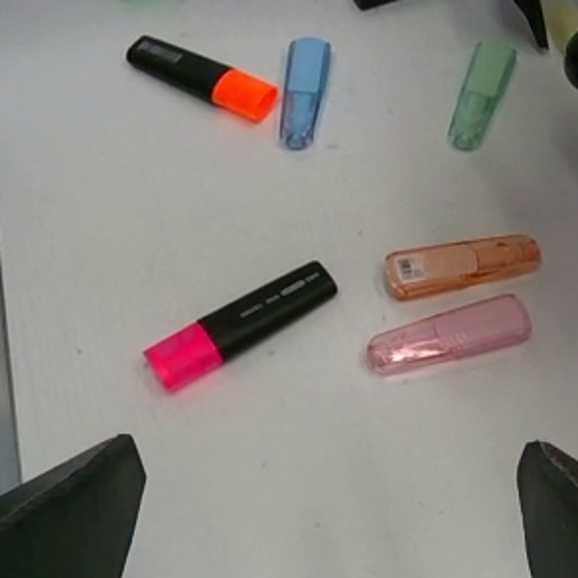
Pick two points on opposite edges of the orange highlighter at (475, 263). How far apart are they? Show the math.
Physical size ≈ 8.4 cm
Edges: (387, 278), (539, 253)
Size in pixels = √((539 − 387)² + (278 − 253)²) = 154 px
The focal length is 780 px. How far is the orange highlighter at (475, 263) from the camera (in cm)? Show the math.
Depth = focal length × physical size ÷ size in pixels = 780 × 8.4 ÷ 154 = 42.5 cm
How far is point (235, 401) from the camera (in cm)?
39.3
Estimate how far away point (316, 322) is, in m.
0.413
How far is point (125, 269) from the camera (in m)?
0.431
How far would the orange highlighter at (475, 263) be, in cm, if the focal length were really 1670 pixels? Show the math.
Depth = focal length × physical size ÷ size in pixels = 1670 × 8.4 ÷ 154 = 91.1 cm
